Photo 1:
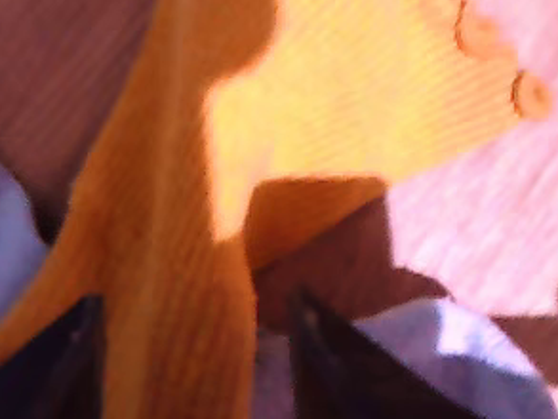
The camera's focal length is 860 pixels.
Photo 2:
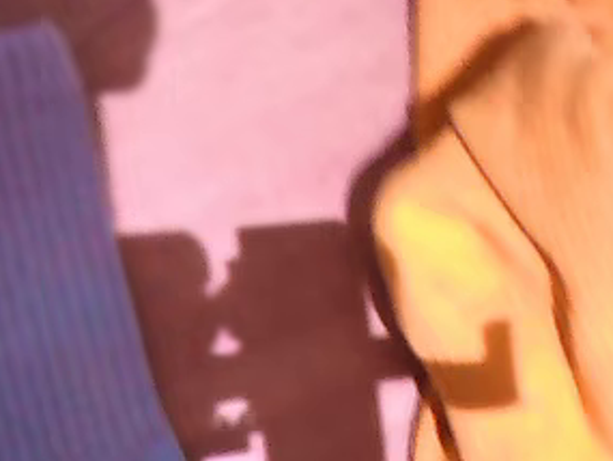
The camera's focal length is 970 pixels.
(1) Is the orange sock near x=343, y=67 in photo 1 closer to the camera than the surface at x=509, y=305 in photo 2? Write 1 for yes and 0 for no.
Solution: 1
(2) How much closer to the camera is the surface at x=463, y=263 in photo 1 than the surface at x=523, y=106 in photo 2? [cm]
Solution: 5.7 cm
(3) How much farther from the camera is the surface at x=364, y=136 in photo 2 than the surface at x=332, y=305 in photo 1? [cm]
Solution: 8.0 cm
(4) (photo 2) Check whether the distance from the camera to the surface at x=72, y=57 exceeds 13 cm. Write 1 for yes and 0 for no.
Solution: 1
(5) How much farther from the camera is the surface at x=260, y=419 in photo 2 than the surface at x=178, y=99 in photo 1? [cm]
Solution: 8.8 cm
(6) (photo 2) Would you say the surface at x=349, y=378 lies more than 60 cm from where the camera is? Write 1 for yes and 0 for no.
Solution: 0
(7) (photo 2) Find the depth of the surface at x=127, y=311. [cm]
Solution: approximately 22.8 cm
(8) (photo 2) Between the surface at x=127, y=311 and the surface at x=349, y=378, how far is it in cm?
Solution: approximately 5.8 cm
